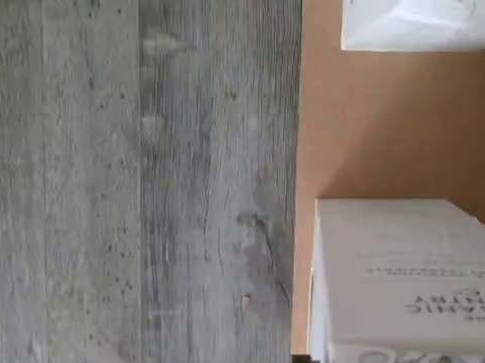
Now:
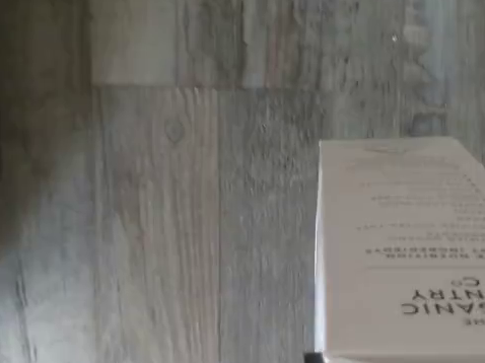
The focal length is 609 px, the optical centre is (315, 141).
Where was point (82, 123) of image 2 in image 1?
out of view
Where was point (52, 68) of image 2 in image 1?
out of view
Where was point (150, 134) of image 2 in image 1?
out of view
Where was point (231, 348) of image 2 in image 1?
out of view
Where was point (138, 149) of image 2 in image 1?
out of view
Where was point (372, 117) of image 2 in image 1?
out of view
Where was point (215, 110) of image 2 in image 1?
out of view
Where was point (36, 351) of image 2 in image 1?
out of view
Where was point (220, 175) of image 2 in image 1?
out of view
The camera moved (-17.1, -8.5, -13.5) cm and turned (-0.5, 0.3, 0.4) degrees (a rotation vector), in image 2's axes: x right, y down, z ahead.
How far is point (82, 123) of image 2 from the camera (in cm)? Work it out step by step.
In image 1: out of view, so can't triangulate
Depth: about 46.9 cm
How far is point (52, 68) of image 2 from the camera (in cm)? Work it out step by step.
In image 1: out of view, so can't triangulate
Depth: about 46.4 cm
